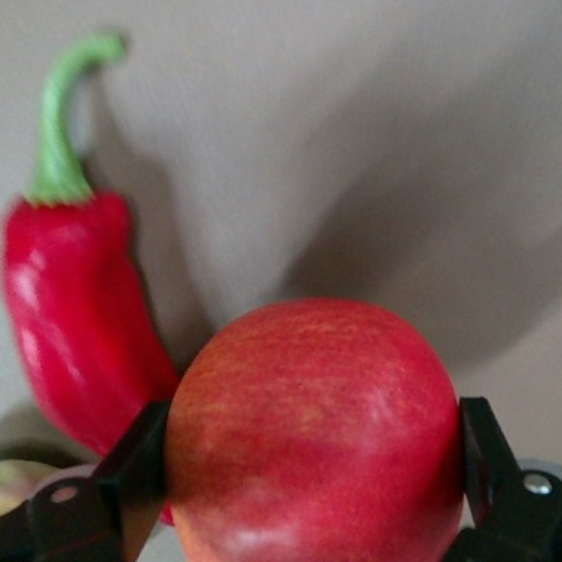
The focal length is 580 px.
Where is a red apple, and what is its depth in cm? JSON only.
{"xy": [314, 443], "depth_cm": 12.1}
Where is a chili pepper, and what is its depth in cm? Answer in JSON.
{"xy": [95, 362], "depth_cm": 16.5}
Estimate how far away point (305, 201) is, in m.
0.186
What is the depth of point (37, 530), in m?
0.098
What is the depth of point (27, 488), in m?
0.207
